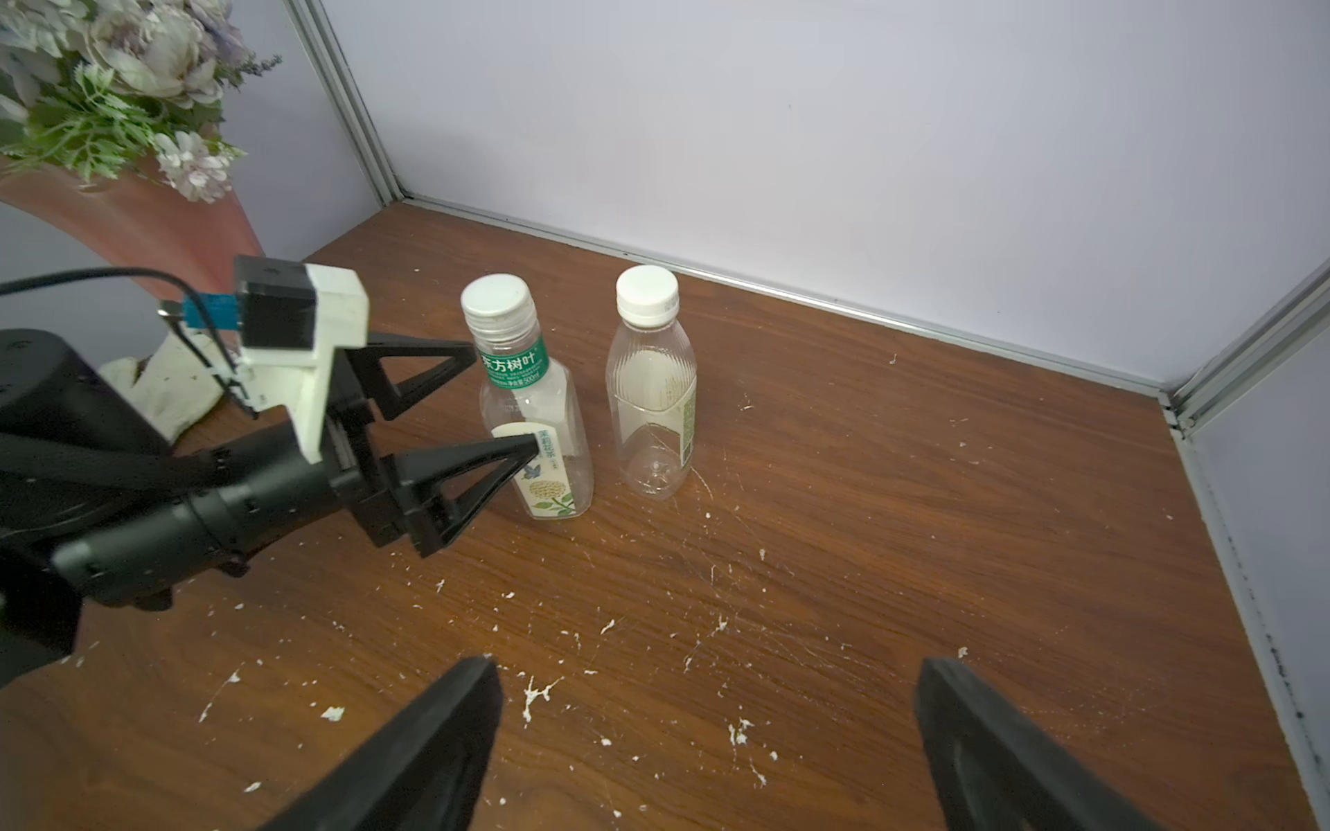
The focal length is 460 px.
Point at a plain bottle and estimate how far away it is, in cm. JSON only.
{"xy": [653, 365], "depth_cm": 32.7}
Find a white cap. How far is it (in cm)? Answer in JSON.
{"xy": [648, 287], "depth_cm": 30.9}
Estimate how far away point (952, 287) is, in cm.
55.2
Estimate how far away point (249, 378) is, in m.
0.221
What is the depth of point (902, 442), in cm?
51.2
